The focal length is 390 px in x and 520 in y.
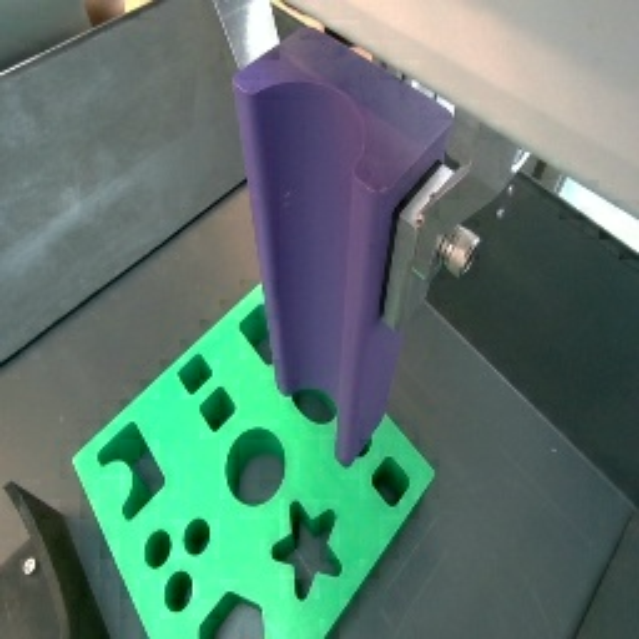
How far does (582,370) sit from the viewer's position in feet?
1.14

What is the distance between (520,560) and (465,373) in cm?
14.1

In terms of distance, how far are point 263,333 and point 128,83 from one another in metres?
0.30

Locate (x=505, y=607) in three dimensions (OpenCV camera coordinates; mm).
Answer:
(161, 180, 321)

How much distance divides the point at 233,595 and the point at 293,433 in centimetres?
10.5

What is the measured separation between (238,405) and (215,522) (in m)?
0.08

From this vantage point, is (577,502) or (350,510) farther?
(577,502)

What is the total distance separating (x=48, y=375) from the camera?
435 millimetres

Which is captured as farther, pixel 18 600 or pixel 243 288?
pixel 243 288

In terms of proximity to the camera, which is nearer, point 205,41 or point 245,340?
point 245,340

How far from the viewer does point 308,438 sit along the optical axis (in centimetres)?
34.0

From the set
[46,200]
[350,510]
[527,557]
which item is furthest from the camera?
[46,200]

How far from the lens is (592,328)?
325 millimetres

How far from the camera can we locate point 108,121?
0.48 m

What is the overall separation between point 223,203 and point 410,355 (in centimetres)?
30.3

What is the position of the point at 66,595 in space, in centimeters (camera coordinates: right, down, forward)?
(-18.7, 15.7, 29.3)

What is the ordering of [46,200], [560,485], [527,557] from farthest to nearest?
[46,200], [560,485], [527,557]

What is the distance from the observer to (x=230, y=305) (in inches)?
18.47

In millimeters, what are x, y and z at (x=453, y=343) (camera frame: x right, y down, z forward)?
(157, 20, 435)

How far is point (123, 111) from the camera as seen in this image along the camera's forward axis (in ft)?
1.61

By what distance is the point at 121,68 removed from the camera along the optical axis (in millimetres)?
485

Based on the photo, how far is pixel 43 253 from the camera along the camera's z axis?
0.46 m

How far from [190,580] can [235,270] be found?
27.4 cm
